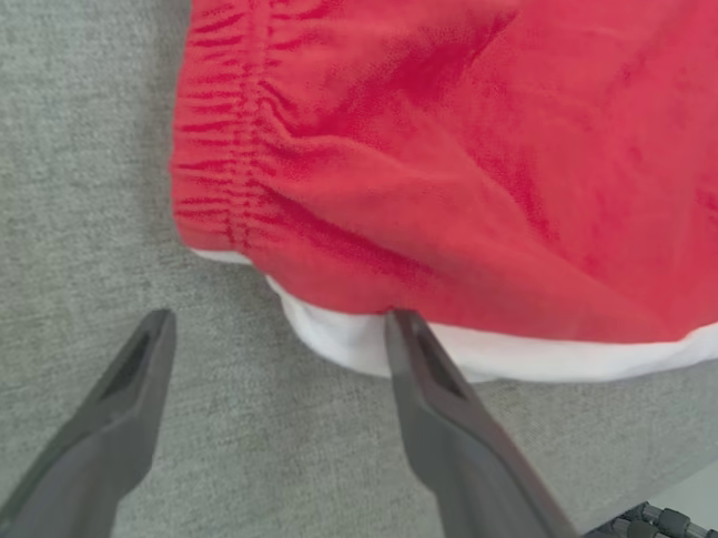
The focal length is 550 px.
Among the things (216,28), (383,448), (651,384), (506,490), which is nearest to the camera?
(506,490)

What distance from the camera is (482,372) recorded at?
133 mm

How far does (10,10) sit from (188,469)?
9.8cm

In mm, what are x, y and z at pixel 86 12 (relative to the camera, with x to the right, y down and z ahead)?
(-54, -51, 98)

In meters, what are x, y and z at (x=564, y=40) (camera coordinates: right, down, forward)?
(0.057, -0.064, 0.158)

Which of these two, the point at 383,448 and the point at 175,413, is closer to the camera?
the point at 175,413

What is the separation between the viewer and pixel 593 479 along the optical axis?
18.1 centimetres

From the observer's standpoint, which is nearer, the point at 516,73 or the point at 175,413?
the point at 175,413

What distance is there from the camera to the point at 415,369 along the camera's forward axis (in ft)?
0.287

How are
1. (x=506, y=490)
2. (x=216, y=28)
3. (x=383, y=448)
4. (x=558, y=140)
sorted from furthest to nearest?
1. (x=558, y=140)
2. (x=383, y=448)
3. (x=216, y=28)
4. (x=506, y=490)

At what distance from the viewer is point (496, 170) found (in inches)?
5.55

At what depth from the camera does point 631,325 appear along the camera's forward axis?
0.504 ft

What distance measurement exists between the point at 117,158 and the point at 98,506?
0.064 metres

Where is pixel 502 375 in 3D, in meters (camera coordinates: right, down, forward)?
(0.034, 0.026, 0.135)

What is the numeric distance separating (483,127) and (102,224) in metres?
0.095

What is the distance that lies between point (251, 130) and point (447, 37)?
46mm

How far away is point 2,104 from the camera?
90mm

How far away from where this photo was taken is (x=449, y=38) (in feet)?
0.358

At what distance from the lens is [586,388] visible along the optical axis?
0.548 ft

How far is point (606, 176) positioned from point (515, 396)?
2.67 inches

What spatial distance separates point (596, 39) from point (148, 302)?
145mm

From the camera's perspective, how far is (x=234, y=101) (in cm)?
8.9

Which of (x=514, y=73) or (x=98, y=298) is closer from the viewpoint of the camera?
(x=98, y=298)
